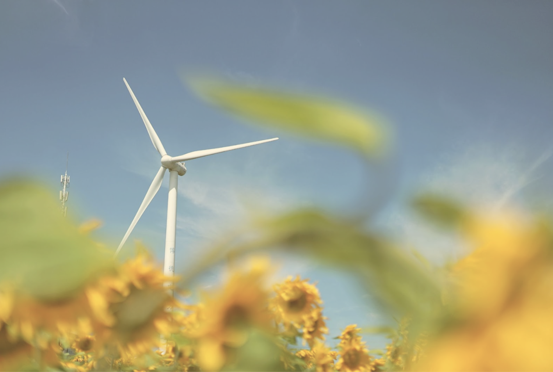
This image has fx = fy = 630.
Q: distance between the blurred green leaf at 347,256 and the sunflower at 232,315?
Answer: 34.7 cm
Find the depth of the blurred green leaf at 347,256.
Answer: 48.4 cm
